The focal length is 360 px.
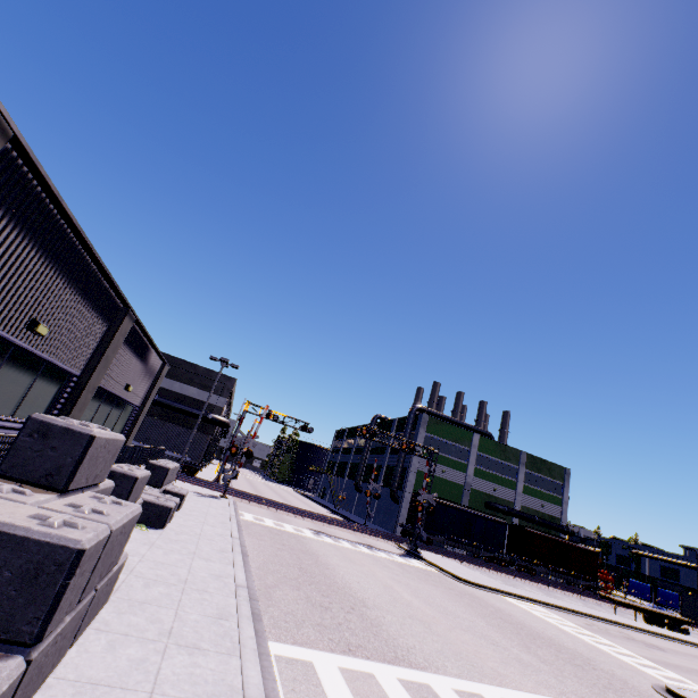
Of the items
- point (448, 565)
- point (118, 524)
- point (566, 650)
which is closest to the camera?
point (118, 524)

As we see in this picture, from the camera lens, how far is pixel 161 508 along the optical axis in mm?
13074

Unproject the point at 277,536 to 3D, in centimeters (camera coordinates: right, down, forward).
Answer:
(-394, 1051, 2017)

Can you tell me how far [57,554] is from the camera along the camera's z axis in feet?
12.4

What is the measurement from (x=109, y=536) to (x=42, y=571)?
1106 millimetres

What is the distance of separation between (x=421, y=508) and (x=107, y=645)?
2967 cm

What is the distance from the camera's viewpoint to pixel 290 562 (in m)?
15.1

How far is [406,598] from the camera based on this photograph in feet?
49.2

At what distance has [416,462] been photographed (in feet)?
148

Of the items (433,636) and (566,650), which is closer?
(433,636)

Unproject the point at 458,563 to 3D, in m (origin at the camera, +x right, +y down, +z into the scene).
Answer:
(10.35, 20.24, 33.67)

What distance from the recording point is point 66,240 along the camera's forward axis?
309 inches

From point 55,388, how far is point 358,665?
33.8 feet

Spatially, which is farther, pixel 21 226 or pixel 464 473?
pixel 464 473

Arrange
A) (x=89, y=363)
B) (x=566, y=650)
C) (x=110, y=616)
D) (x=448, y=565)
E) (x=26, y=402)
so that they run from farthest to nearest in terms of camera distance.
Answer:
(x=448, y=565)
(x=566, y=650)
(x=89, y=363)
(x=26, y=402)
(x=110, y=616)

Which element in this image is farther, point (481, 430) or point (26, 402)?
point (481, 430)

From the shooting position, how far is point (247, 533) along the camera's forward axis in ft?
59.8

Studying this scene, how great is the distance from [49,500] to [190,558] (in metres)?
6.87

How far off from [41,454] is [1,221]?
152 inches

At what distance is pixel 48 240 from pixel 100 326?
4120mm

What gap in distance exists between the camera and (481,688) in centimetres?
855

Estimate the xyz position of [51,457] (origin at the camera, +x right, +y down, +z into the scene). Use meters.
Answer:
(-4.52, 1.67, 5.58)

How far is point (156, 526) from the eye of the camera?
1288 cm
